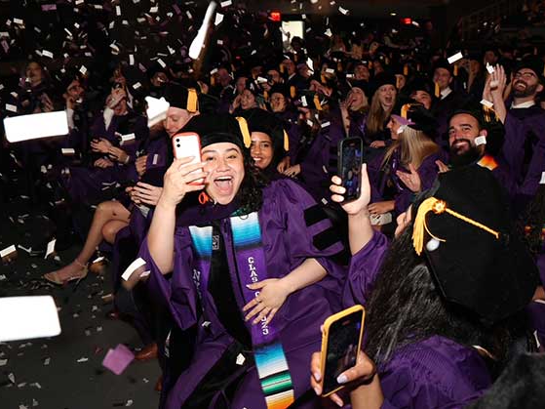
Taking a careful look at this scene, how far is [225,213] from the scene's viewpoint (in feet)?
9.30

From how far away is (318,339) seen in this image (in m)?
2.83

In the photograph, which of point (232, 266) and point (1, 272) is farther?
point (1, 272)

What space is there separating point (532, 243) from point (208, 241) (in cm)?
225

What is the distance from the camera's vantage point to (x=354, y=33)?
24.1 meters

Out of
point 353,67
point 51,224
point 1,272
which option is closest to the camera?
point 1,272

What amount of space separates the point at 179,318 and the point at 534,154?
3339mm

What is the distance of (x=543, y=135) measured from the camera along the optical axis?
16.7 feet

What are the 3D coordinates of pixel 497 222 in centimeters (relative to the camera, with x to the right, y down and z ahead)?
(64, 5, 157)

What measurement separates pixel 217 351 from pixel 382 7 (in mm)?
25348

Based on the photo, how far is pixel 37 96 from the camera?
7.92 m

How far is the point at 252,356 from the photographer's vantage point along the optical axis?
284cm

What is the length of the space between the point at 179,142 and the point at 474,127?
292cm

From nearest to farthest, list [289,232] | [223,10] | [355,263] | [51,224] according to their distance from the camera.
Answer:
[355,263] < [289,232] < [51,224] < [223,10]

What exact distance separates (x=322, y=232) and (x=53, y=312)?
141 inches

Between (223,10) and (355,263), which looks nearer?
(355,263)

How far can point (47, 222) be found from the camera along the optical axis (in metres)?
8.22

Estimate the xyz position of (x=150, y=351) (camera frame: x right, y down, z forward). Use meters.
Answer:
(-0.98, 1.19, 4.60)

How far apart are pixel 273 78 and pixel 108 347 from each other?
23.3 feet

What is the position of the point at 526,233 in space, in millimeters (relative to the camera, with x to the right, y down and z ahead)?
(1739, 200, 3784)

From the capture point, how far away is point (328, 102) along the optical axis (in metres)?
8.27

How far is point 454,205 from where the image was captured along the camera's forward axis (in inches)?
62.9

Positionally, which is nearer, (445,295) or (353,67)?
(445,295)
